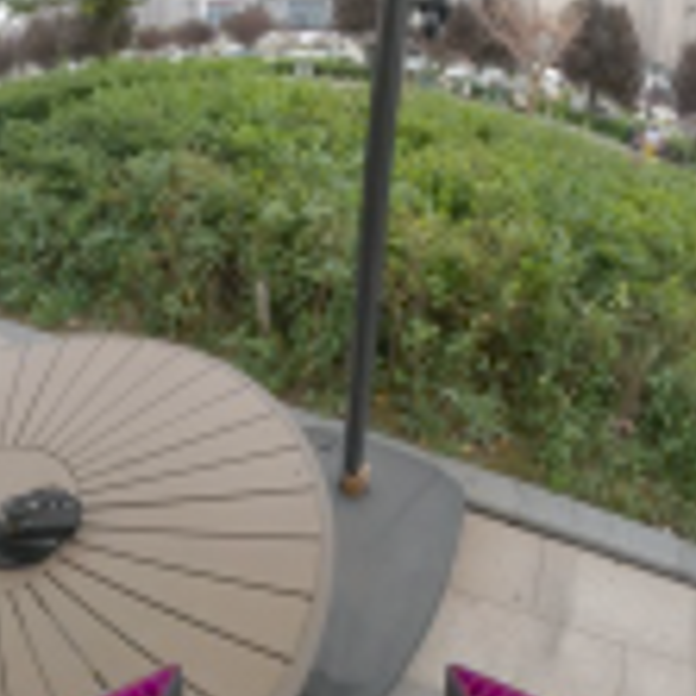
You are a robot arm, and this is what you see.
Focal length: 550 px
What's the z-distance of the round slatted wooden table @ (153, 617) from the camera, in feet?

1.5 ft

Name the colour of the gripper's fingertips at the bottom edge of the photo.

Magenta and black.

How far away does the parasol pole @ (379, 210) sit from the point where this was shot, in feet?

3.3 ft

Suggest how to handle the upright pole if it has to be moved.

Grip it firmly and keep it upright.

Estimate depth: the point at (460, 542). I need it in feet.

5.0 ft

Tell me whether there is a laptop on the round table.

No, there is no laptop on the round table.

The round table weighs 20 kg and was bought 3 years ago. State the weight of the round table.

The round table weighs 20 kg.

Work out which of the point at (59, 279) and the spot @ (34, 523) is closer to the camera.

The spot @ (34, 523)

